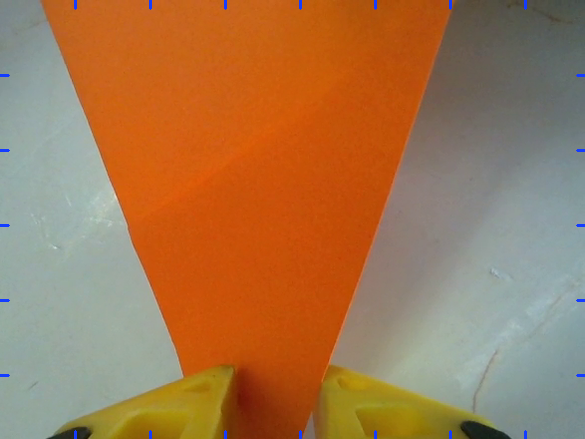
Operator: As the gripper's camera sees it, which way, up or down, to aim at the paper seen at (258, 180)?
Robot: up
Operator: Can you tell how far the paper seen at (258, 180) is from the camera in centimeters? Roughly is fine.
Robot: 10
